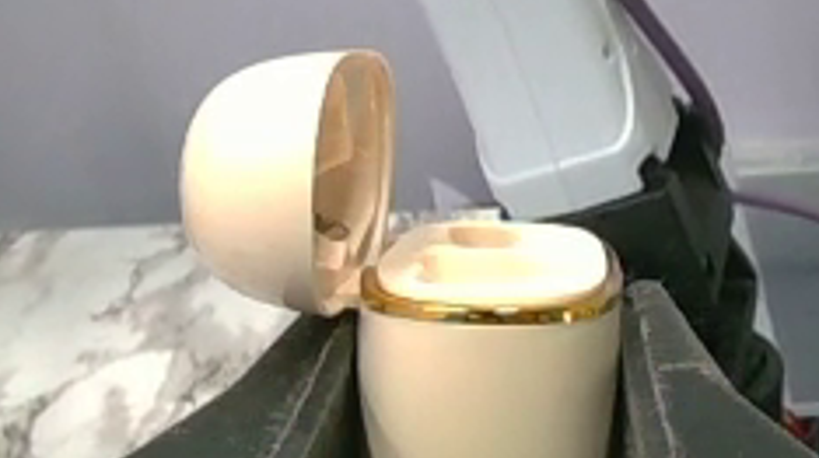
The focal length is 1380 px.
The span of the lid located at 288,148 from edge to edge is 0.021 metres.
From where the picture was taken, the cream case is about 0.121 metres away.
